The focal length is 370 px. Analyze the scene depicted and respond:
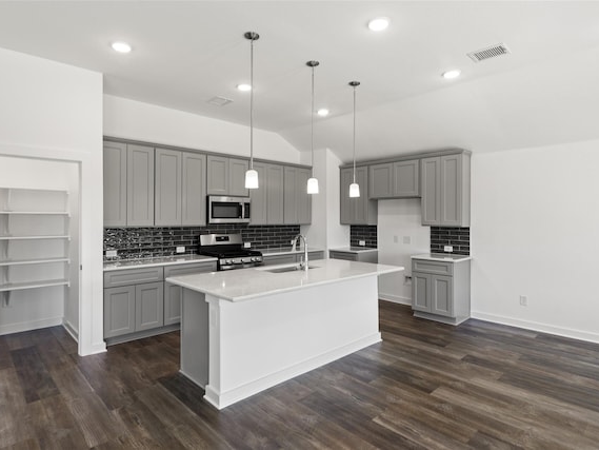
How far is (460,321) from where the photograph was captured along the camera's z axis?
202 inches

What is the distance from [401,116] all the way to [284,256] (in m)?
2.68

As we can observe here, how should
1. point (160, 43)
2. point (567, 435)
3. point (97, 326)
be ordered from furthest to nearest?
point (97, 326) → point (160, 43) → point (567, 435)

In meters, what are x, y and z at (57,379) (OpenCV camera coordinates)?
(-2.17, 1.38, 3.26)

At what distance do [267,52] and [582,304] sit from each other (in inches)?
180

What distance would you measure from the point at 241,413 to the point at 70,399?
1.41m

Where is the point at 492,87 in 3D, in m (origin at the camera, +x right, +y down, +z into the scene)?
(2.10, -1.49, 4.07)

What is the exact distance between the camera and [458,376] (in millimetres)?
3417

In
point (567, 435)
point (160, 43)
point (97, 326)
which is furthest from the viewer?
point (97, 326)

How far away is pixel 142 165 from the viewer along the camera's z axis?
181 inches

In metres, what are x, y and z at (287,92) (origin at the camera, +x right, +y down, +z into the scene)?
(-0.14, -1.61, 4.47)

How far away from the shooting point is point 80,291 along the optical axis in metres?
3.86

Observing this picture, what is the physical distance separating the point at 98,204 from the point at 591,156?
18.3 feet

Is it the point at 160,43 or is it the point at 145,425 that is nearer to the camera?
the point at 145,425

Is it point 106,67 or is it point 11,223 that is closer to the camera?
point 106,67

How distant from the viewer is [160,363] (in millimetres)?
3666

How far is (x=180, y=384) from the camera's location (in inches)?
126

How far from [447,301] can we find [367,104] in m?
2.85

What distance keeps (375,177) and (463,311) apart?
8.00ft

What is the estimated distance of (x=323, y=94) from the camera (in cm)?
455

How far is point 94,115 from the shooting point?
387 cm

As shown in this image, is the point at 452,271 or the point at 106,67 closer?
the point at 106,67

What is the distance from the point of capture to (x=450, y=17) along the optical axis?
2.80 m
